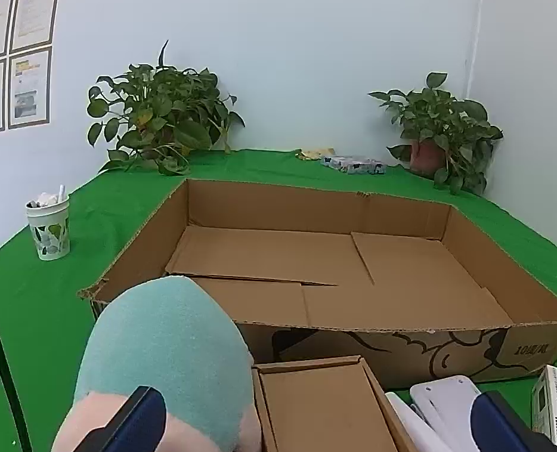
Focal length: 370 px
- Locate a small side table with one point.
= Small side table not found
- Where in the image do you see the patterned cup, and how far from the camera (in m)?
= 49,228, 0.433 m
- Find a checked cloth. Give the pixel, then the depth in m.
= No checked cloth in view
